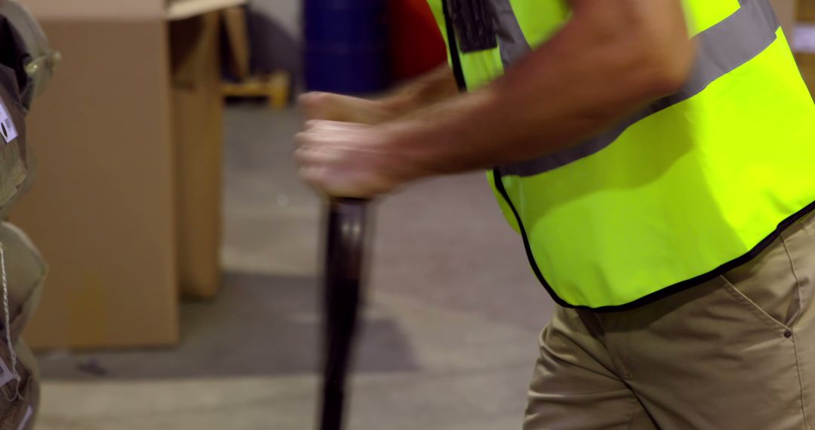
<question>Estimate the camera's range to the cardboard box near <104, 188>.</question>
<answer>It's 406.9 centimetres away.</answer>
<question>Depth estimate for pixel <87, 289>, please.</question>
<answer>I'd estimate 418.8 centimetres.</answer>
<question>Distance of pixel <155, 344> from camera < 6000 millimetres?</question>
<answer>yes</answer>
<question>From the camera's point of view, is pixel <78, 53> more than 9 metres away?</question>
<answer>no</answer>
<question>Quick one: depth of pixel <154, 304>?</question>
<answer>About 423.0 centimetres.</answer>
